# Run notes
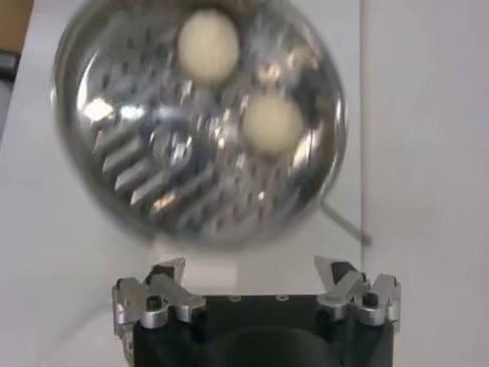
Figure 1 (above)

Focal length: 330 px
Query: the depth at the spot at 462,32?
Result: Approx. 73.6 cm.
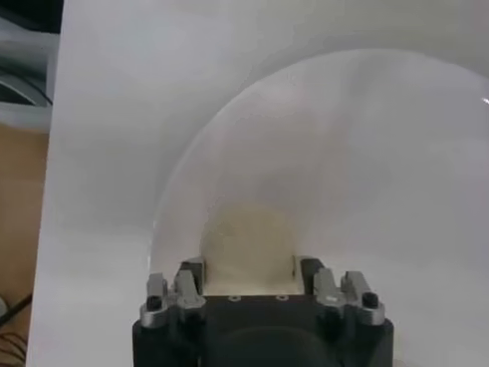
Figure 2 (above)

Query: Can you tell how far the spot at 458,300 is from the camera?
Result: Approx. 25.2 cm.
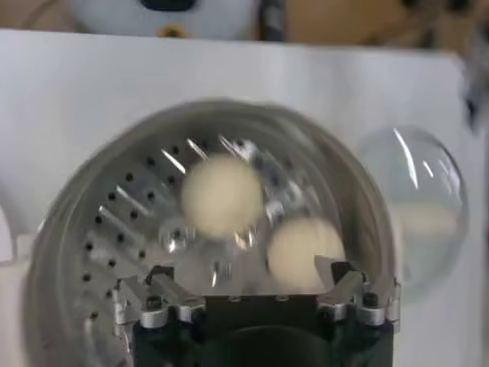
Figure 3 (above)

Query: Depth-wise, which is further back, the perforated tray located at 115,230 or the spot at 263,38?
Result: The spot at 263,38.
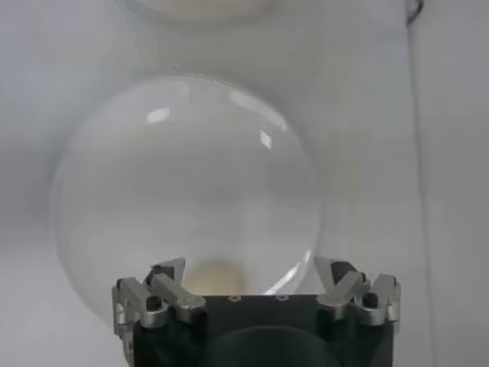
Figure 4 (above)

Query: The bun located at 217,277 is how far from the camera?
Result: Approx. 40.2 cm.
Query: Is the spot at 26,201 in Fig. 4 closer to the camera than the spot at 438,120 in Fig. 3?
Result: Yes.
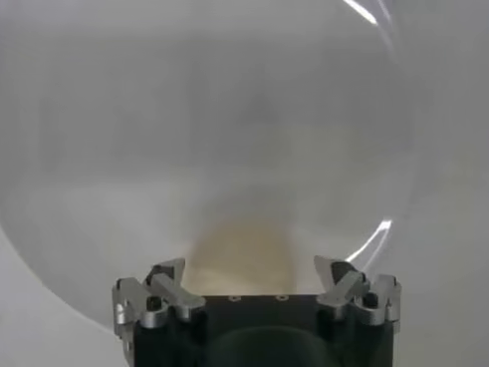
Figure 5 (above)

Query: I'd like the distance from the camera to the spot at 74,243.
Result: Approx. 23.5 cm.
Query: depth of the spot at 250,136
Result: Approx. 25.8 cm.
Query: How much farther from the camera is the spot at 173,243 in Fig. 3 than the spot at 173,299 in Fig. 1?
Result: 15.4 cm.
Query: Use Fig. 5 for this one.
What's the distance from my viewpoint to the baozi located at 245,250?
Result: Approx. 26.0 cm.
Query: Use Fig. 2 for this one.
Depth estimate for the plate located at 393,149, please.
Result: Approx. 24.6 cm.
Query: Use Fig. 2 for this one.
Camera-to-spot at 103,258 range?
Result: Approx. 25.2 cm.
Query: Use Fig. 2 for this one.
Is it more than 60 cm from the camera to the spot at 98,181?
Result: No.
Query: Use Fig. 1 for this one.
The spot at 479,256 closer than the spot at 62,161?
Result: No.
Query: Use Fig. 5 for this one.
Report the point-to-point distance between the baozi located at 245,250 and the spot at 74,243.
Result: Approx. 12.8 cm.
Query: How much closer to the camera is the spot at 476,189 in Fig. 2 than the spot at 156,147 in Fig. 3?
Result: 4.9 cm.
